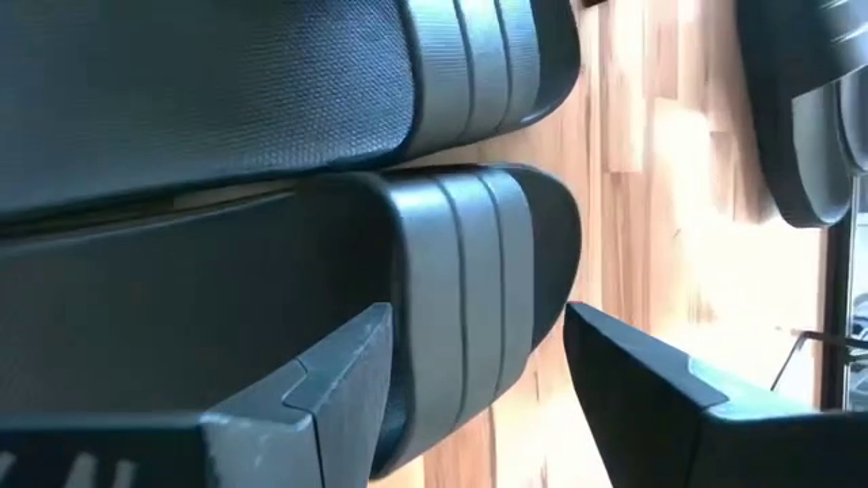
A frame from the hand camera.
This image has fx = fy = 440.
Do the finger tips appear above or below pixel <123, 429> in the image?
The finger tips appear above pixel <123, 429> in the image.

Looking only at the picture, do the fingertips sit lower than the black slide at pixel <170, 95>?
Yes.

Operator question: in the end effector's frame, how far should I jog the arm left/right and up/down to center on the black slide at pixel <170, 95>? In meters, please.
You'd move 0.084 meters left and 0.052 meters up.

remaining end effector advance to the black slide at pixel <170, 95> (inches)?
1.1 inches from the fingertips.

